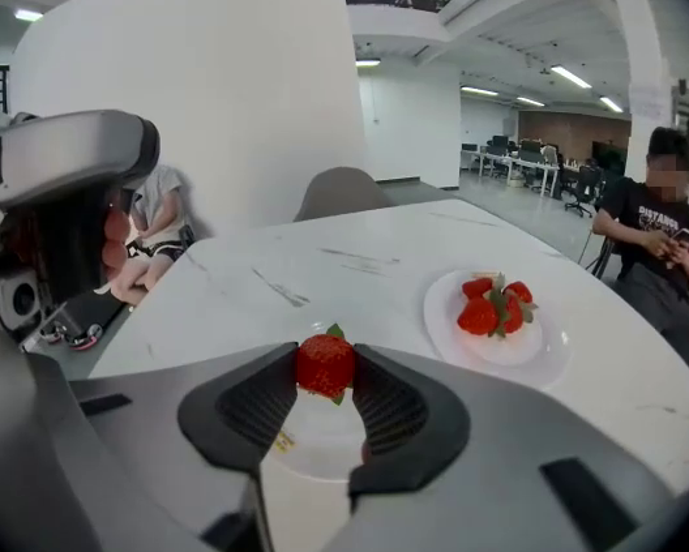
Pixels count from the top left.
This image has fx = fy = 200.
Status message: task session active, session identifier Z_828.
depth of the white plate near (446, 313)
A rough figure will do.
18 cm.
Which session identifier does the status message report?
The reported session identifier is Z_828.
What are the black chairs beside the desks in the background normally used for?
Sitting at a desk
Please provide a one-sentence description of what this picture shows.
A dark-jawed gripper holds a strawberry above a white table with plates and more strawberries, while people and office furniture are visible in the background.
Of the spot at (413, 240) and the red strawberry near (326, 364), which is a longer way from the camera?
The spot at (413, 240).
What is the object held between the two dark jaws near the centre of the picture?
A red strawberry
